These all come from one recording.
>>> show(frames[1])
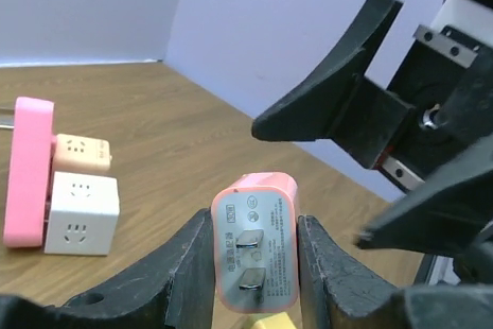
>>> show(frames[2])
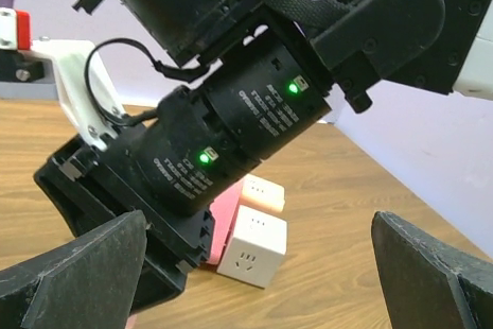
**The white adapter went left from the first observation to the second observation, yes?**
no

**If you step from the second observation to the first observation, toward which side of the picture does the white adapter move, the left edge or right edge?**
left edge

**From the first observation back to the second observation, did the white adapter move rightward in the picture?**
yes

